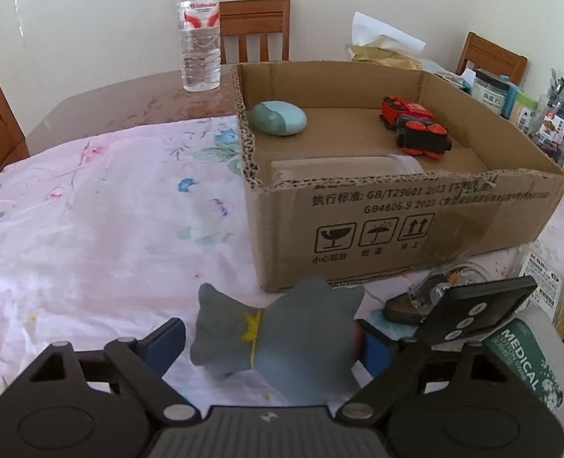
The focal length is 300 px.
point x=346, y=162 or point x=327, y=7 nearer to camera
In the comparison between point x=346, y=162 and point x=327, y=7, the closer to the camera is point x=346, y=162.
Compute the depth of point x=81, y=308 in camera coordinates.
Point x=81, y=308 appears at a camera distance of 6.1 inches.
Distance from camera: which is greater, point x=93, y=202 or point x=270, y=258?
Comparing point x=93, y=202 with point x=270, y=258, the object at greater depth is point x=93, y=202.
